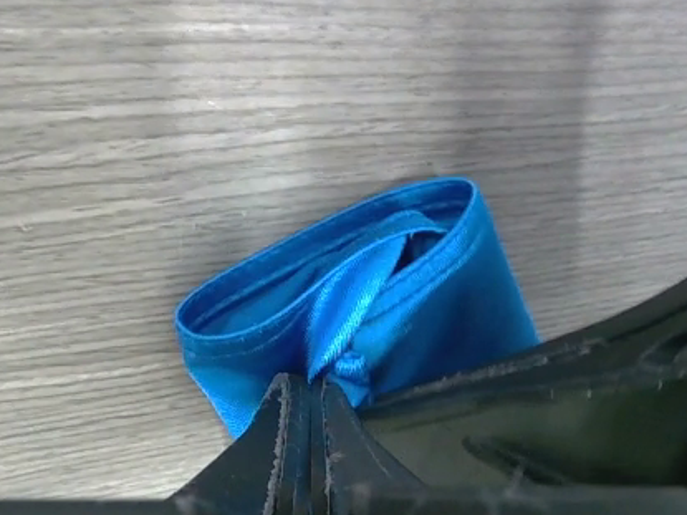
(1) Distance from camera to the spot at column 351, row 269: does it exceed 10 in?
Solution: No.
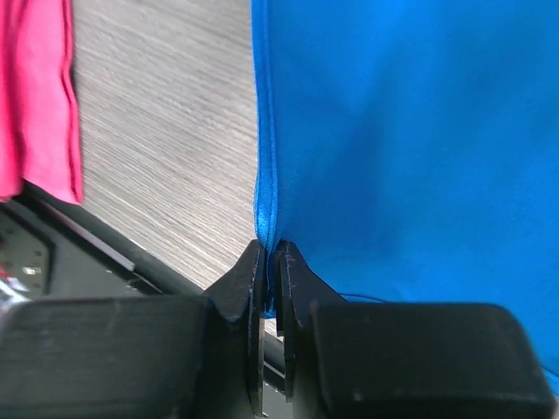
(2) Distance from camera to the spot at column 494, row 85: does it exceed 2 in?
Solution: Yes.
